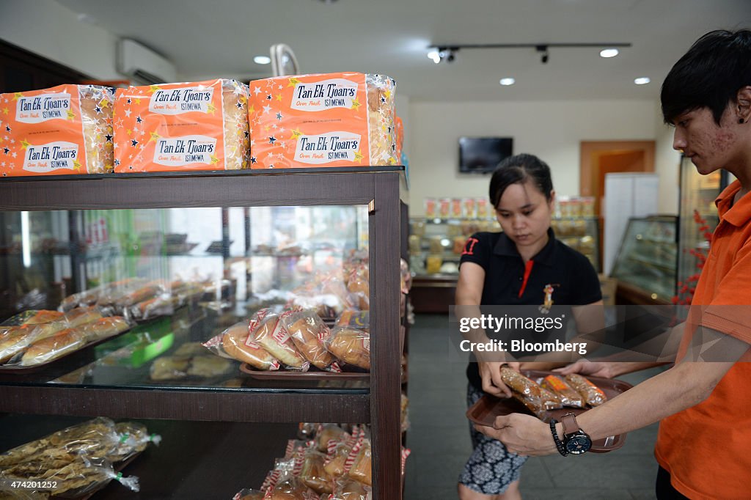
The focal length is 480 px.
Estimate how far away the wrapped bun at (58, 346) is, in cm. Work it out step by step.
Edges: (20, 362), (84, 334)
True size ~ 16.7 cm
Size in pixels = sqrt((84 - 20)**2 + (362 - 334)**2) = 70 px
Depth = focal length * true size / size in pixels = 480 * 16.7 / 70 = 114.5 cm
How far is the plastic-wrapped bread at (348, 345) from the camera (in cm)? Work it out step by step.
Edges: (332, 329), (368, 370)
True size ~ 11.6 cm
Size in pixels = sqrt((368 - 332)**2 + (370 - 329)**2) = 55 px
Depth = focal length * true size / size in pixels = 480 * 11.6 / 55 = 101.2 cm
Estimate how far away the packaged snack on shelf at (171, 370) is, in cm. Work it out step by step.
Edges: (149, 368), (187, 368)
True size ~ 8.6 cm
Size in pixels = 187 - 149 = 38 px
Depth = focal length * true size / size in pixels = 480 * 8.6 / 38 = 108.6 cm
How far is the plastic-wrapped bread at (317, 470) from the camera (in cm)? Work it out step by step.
Edges: (306, 452), (324, 493)
True size ~ 12.0 cm
Size in pixels = sqrt((324 - 306)**2 + (493 - 452)**2) = 45 px
Depth = focal length * true size / size in pixels = 480 * 12.0 / 45 = 128.0 cm
